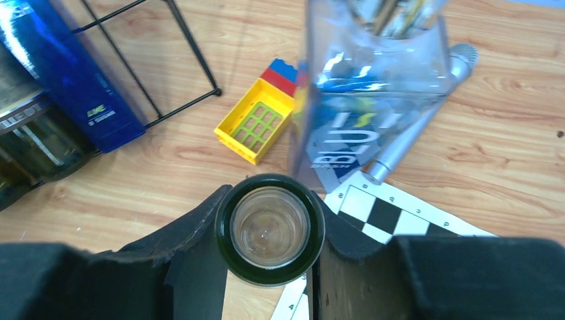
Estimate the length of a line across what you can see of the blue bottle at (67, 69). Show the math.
True span ≈ 6.0 cm
Opposite edges: (44, 89), (88, 53)
Span in pixels = sqrt((88 - 44)^2 + (89 - 53)^2) = 57 px
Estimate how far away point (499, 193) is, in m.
0.376
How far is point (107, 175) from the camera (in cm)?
38.0
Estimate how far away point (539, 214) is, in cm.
37.0
